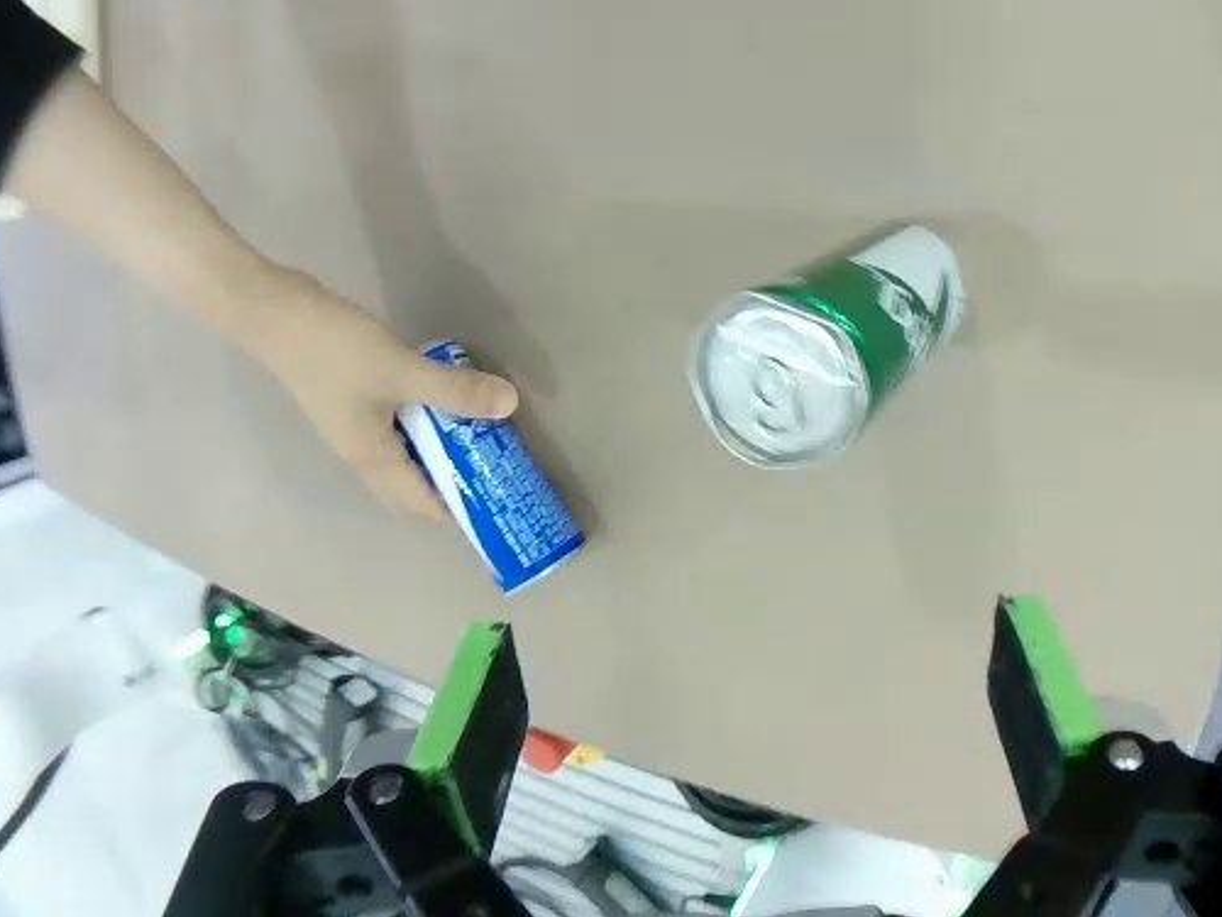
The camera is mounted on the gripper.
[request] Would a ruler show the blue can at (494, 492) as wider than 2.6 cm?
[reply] Yes
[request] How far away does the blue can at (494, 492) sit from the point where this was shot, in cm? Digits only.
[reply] 44.5
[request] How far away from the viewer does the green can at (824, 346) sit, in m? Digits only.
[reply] 0.233
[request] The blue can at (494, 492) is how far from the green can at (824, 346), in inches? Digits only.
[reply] 10.2
